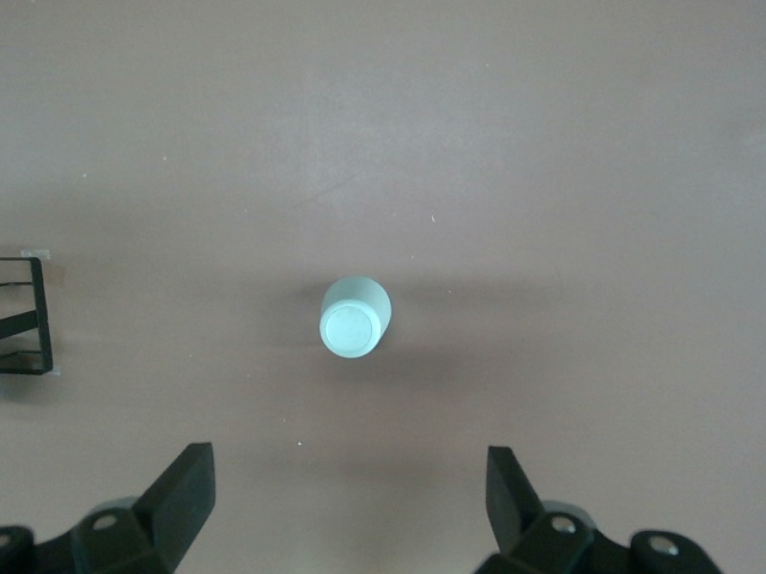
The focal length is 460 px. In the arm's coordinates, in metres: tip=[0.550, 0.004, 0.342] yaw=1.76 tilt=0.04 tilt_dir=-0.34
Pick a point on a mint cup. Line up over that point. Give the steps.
Mint cup: at (354, 319)
Spot straight below the gripper: (377, 310)
Gap right in the image ≈ -0.020 m
Gap up in the image ≈ -0.008 m
Image right, in the arm's axes = (cos(yaw), sin(yaw)) = (cos(1.76), sin(1.76)) = (-0.188, 0.982)
Image up, in the arm's axes = (-sin(yaw), cos(yaw)) = (-0.982, -0.188)
Move = gap right × image right + gap up × image up = -0.020 × (-0.188, 0.982) + (-0.008) × (-0.982, -0.188) = (0.012, -0.018) m
Goal = tip + move = (0.550, 0.004) + (0.012, -0.018) = (0.562, -0.014) m
Length of the move = √(0.012² + (-0.018)²) = 0.022 m
Lined up to begin with (within 0.02 m)? 0.022 ≥ 0.02, so no
